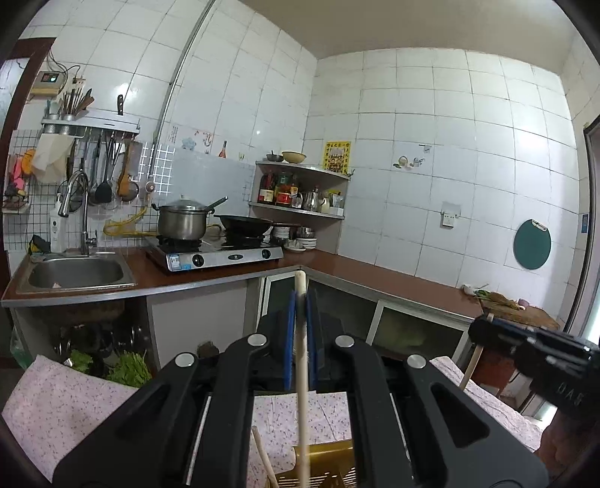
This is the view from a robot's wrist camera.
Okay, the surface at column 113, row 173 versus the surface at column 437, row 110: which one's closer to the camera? The surface at column 113, row 173
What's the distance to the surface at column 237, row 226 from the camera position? 1.26 m
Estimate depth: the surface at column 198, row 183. 1.36 m
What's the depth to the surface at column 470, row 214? 1.28 m
